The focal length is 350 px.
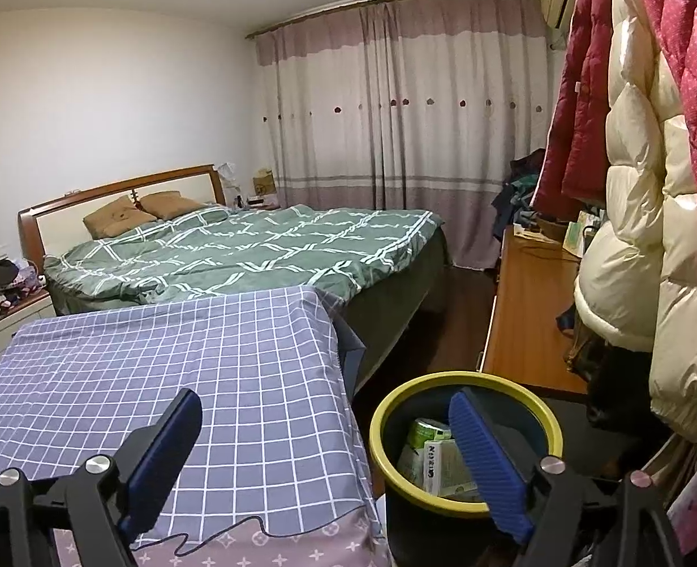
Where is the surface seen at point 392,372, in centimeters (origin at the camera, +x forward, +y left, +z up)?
(172.7, -22.7, -45.0)

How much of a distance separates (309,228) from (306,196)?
5.196ft

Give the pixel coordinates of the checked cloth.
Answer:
(170, 379)

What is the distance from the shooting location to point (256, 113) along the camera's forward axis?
343.8cm

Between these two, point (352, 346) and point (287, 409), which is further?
point (352, 346)

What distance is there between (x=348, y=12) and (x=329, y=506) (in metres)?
3.696

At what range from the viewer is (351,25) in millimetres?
2678

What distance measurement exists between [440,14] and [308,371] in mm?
3258

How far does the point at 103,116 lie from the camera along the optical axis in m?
1.999

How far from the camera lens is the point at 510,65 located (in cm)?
228.6

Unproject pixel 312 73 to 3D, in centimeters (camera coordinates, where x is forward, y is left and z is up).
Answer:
(303.5, 32.5, 211.2)

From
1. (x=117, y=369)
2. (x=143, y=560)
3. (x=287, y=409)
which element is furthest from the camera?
(x=117, y=369)

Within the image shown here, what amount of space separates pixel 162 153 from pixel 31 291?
1.645 m

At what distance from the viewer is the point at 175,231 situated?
7.242 feet

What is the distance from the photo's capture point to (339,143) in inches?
125.67

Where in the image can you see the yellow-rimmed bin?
[463,380]

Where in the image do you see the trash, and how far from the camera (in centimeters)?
(436, 455), 39.3 centimeters

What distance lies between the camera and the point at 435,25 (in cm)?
238.1

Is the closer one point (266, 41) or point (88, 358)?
point (88, 358)

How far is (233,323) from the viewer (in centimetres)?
53.1
